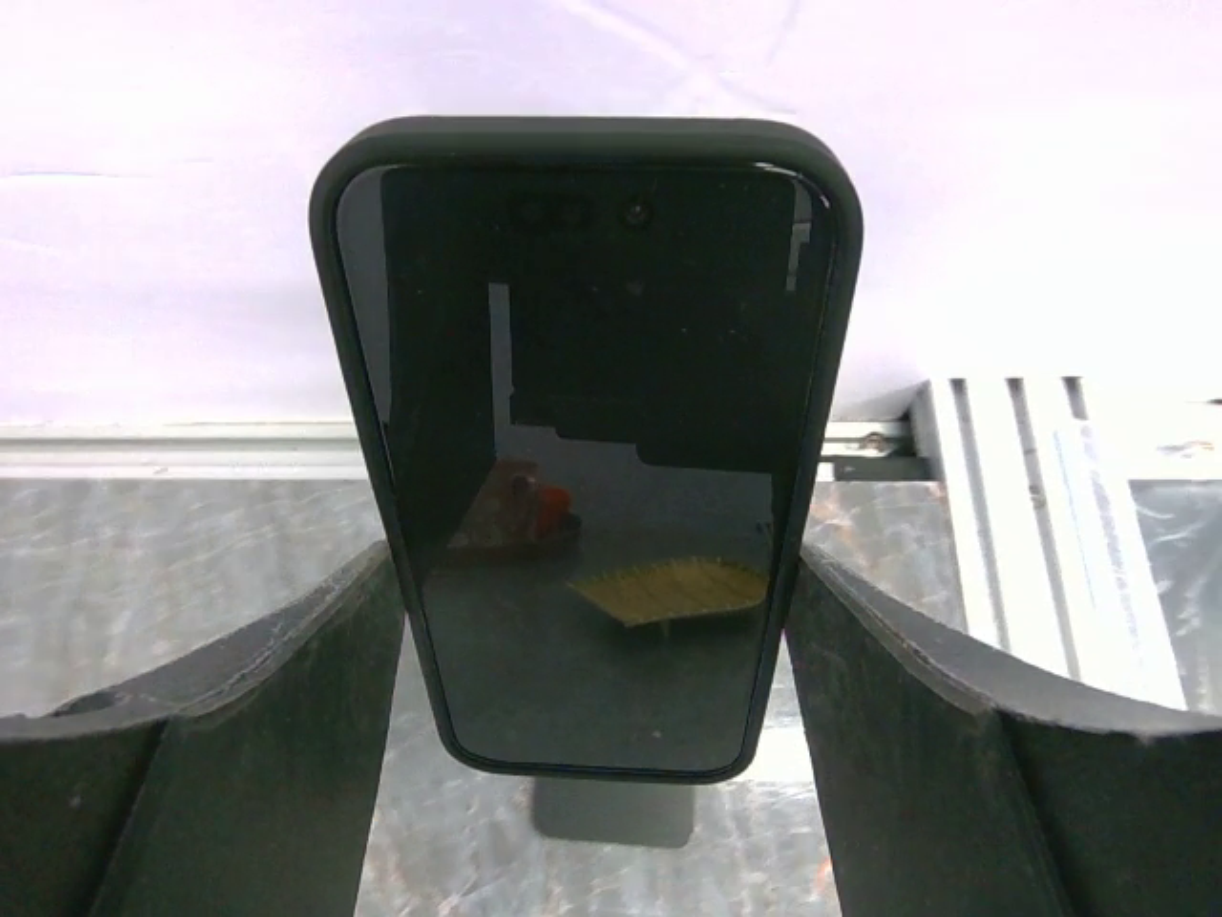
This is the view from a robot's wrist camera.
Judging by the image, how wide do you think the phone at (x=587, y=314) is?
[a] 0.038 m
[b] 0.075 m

b

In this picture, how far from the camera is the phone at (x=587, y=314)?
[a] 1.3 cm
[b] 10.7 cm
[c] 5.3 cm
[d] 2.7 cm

b

